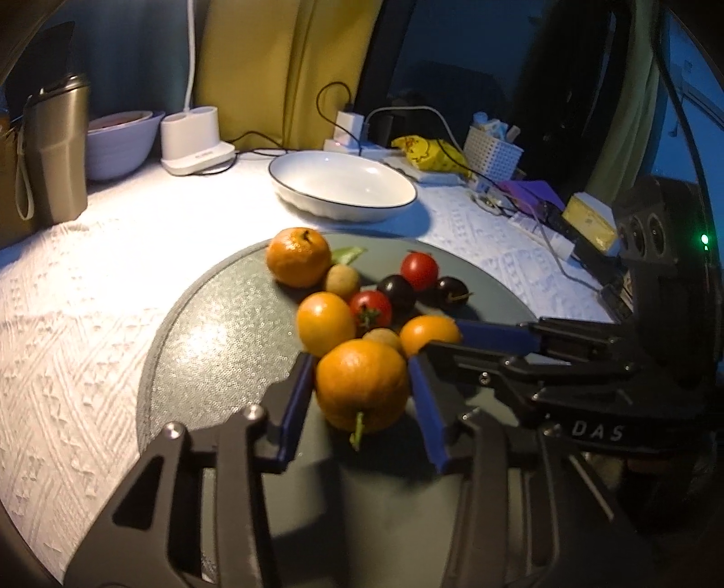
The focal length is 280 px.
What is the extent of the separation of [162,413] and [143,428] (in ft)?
0.047

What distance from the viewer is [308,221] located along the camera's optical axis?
265mm

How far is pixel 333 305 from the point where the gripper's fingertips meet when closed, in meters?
0.034

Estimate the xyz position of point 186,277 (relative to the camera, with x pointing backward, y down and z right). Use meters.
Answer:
(-0.172, -0.011, -0.126)

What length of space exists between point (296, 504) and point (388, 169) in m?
0.380

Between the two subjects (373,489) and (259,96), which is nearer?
(373,489)

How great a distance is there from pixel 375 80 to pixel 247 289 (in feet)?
1.617

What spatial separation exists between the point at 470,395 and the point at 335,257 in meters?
0.134

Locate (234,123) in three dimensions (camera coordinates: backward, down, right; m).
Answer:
(-0.354, -0.273, -0.203)

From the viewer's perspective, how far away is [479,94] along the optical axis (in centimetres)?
57.3

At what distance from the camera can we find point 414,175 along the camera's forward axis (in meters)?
0.412

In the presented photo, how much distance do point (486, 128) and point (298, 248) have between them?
50.7 centimetres

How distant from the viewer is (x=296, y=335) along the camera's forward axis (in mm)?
161

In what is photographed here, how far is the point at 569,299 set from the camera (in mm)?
283

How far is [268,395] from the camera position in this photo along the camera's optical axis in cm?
8.8

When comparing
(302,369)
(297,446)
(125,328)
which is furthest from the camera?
(125,328)

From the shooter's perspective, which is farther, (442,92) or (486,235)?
(442,92)

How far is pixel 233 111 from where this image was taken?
335 mm

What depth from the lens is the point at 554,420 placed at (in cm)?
6.6

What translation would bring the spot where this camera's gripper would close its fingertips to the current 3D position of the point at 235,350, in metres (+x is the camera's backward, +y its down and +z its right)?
(-0.011, -0.002, -0.069)

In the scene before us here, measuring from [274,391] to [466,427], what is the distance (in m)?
0.065

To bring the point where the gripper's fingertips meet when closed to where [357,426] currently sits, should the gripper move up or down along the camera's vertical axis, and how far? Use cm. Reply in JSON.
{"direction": "down", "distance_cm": 1.8}

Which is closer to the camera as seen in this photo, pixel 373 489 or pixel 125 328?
pixel 373 489

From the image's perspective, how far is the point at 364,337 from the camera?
0.153 metres

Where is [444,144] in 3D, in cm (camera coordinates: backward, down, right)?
(-45.9, -28.4, 16.1)

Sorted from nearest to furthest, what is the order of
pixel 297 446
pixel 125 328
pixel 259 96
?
pixel 297 446
pixel 125 328
pixel 259 96

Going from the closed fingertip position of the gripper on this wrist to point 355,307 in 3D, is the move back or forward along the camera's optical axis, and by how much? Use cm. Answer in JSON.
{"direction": "forward", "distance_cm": 2.9}
